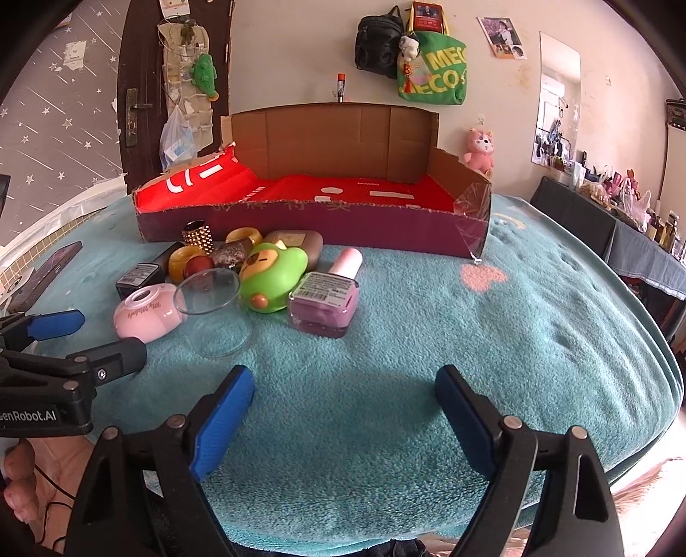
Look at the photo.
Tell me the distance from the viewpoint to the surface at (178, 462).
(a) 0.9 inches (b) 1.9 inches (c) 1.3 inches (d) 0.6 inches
b
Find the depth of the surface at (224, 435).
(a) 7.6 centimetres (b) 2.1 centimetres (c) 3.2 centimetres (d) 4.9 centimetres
a
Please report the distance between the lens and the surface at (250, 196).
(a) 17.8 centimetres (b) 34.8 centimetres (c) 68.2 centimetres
b
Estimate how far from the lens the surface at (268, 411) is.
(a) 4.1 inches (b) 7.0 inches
a
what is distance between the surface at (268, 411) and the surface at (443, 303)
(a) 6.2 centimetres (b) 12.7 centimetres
b
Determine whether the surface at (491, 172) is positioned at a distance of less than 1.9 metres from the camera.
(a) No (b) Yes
b
